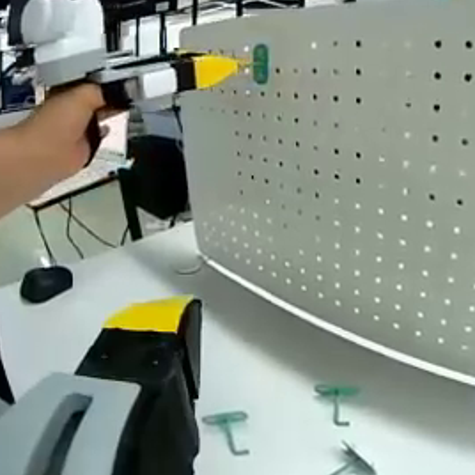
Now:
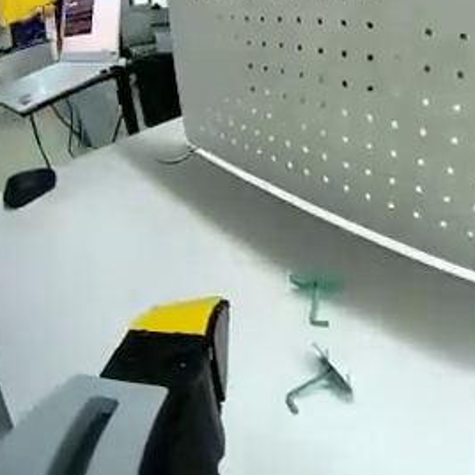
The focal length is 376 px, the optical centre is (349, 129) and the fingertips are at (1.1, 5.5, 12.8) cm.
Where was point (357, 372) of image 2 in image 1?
[381, 460]
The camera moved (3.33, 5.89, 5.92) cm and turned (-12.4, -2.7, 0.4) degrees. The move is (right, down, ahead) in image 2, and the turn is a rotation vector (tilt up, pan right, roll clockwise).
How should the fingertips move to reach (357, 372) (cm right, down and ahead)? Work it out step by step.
Match in image 1: (381, 460)
Lens distortion: too large to triangulate
Depth ≈ 21.9 cm
Right of the camera ≈ 0.5 cm
Down from the camera ≈ 16.7 cm
Offset = (right, down, depth) - fingertips = (0.5, 16.7, 21.9) - (1.1, 5.5, 12.8) = (-0.6, 11.2, 9.1) cm
If I closed now, would that point be between the fingertips? no
